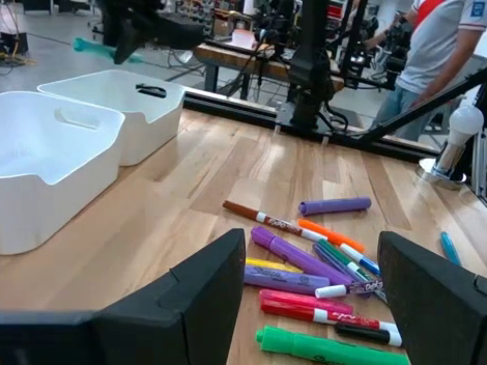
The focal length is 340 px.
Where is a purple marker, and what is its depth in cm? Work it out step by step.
Pixel: (273, 243)
Edge pixels: (251, 231), (343, 283)
Apparent span = sqrt((343 - 251)^2 + (283 - 231)^2) = 106 px
Actual span ≈ 11.4 cm
Depth = focal length * actual span / apparent span = 340 * 11.4 / 106 = 36.6 cm
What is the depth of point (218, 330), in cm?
7.5
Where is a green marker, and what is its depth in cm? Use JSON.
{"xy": [335, 353], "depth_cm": 25.5}
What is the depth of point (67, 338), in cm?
3.4
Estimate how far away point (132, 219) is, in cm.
36.7
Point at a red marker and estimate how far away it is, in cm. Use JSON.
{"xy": [296, 311], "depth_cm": 28.9}
